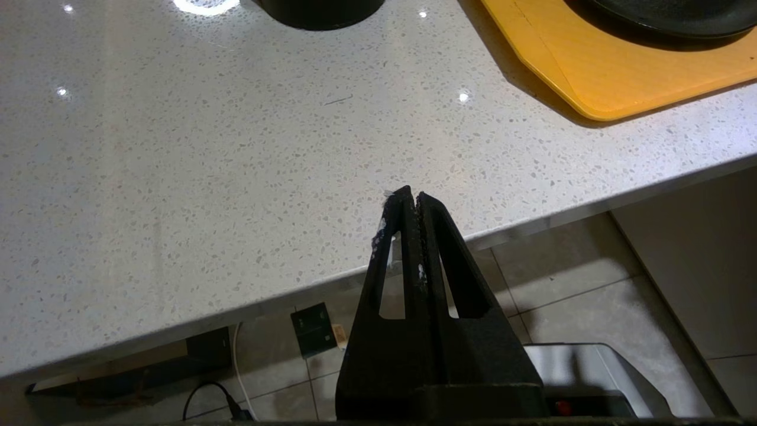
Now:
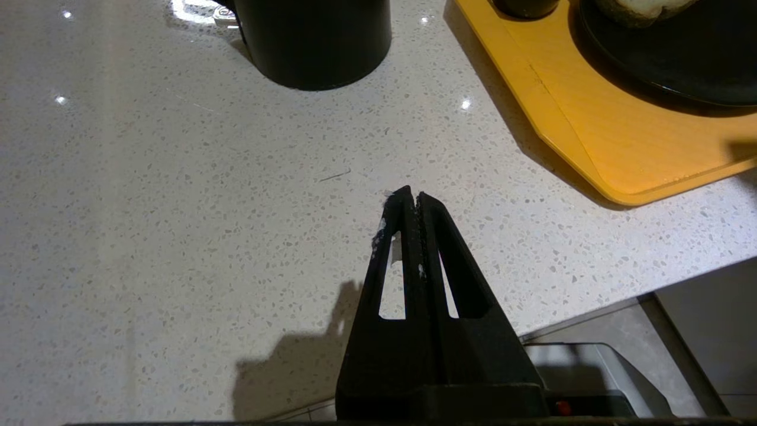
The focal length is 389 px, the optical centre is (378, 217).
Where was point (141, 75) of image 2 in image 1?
[160, 18]
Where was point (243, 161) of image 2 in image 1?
[255, 88]
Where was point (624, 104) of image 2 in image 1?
[601, 41]
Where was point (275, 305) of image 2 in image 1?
[285, 204]
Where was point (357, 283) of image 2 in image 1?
[358, 186]
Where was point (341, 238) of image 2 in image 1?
[344, 150]
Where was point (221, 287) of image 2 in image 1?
[237, 190]
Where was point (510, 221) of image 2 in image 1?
[495, 136]
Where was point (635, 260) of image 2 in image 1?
[607, 168]
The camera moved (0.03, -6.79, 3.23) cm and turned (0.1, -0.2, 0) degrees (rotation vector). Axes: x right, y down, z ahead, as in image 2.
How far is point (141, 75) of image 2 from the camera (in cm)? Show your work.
Same point in image 1: (160, 18)
Lens distortion: small
With the camera's turn undone = (160, 18) rotated by (-0.1, 0.2, 0) degrees = (162, 19)
Shift in y = 19 − 75 = -56 px
Pixels from centre = 19 − 217 = -198 px
Depth = (focal length × move down − pixels from centre × move ahead) / shift = (389 × (-6.79) − (-198) × 3.23) / (-56) = (-2641.31 − (-639.54)) / (-56) = -2001.77 / (-56) = 35.7 cm
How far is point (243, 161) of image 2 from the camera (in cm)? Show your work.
Same point in image 1: (255, 88)
Lens distortion: small
With the camera's turn undone = (255, 88) rotated by (-0.1, 0.2, 0) degrees = (257, 89)
Shift in y = 89 − 161 = -72 px
Pixels from centre = 89 − 217 = -128 px
Depth = (focal length × move down − pixels from centre × move ahead) / shift = (389 × (-6.79) − (-128) × 3.23) / (-72) = (-2641.31 − (-413.44)) / (-72) = -2227.87 / (-72) = 30.9 cm
